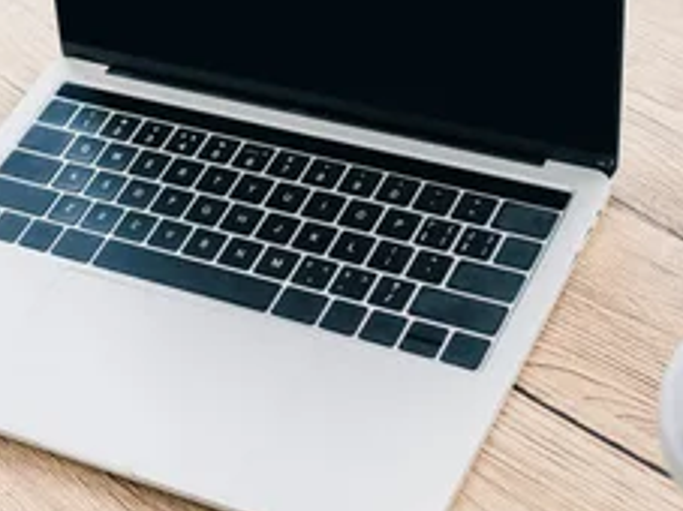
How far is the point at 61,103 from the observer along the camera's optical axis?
103cm

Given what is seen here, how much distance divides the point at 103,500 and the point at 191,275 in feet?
0.43

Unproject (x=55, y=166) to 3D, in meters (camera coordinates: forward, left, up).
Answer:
(1.00, 0.16, 0.05)

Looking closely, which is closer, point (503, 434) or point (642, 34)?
point (503, 434)

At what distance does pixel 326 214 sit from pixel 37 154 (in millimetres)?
177

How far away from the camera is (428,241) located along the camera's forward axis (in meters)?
0.92

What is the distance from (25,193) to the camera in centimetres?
99

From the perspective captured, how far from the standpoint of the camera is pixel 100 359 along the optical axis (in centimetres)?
91

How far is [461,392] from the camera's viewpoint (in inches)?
34.0

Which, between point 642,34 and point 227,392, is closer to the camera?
point 227,392

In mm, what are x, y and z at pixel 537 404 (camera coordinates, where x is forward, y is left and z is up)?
(876, -92, -70)

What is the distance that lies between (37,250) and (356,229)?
0.56 ft

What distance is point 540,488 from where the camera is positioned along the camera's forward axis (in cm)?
84

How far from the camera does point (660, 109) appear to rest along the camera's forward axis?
3.32 feet

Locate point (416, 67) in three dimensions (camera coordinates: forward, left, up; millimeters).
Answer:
(947, -39, 97)

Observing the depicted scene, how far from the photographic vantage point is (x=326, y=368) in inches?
34.6

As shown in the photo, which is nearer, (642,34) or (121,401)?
(121,401)

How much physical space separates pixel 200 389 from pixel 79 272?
108mm

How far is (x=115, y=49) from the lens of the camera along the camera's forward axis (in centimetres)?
103

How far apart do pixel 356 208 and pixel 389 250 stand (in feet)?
0.12

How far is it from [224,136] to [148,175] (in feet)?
0.15
